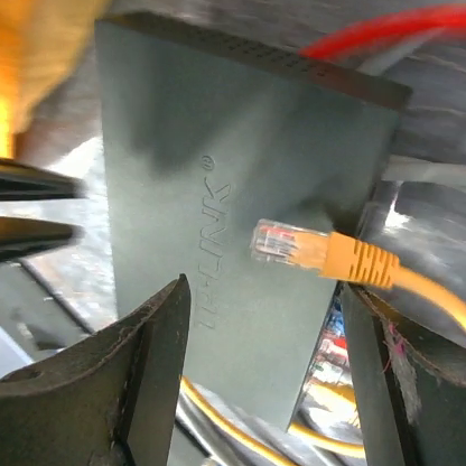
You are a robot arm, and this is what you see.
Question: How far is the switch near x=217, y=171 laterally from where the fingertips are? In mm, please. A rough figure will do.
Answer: 15 mm left, approximately.

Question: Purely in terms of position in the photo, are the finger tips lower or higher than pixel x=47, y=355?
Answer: The finger tips are higher in the photo.

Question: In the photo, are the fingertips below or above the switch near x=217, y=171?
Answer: The fingertips appear below the switch near x=217, y=171 in the photo.

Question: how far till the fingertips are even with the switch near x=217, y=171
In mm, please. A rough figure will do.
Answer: 23 mm along the approach axis.

